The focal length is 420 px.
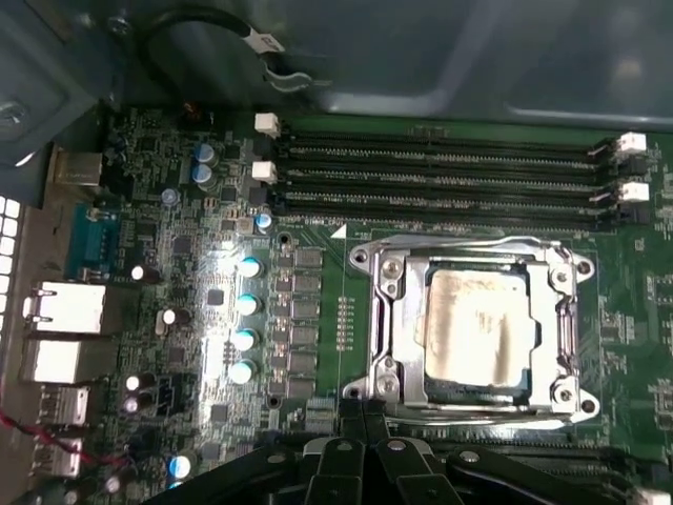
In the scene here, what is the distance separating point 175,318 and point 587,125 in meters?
0.191

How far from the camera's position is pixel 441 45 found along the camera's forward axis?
14.1cm

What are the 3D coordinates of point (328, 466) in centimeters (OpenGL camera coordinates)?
(-0.1, -5.1, -10.2)

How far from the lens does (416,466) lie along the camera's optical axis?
0.335ft

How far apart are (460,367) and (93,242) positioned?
15.4 centimetres

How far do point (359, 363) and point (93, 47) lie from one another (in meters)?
0.142

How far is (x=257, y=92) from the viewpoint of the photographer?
0.561 ft

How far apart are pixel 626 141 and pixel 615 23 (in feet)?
0.187

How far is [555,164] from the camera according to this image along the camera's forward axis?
7.03 inches

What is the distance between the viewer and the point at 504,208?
17.7 centimetres

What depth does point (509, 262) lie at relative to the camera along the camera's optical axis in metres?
0.171

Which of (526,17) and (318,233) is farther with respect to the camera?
(318,233)

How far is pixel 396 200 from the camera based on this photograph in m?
0.177

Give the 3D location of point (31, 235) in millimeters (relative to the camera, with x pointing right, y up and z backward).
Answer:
(-104, 8, -142)

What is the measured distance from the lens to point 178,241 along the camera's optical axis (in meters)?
0.173

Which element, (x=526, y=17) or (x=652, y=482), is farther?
(x=652, y=482)

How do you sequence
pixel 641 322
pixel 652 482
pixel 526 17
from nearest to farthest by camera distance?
1. pixel 526 17
2. pixel 652 482
3. pixel 641 322

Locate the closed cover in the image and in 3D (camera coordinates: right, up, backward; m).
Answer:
(413, 326), at (0.031, -0.027, -0.164)

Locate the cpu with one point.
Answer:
(474,326)
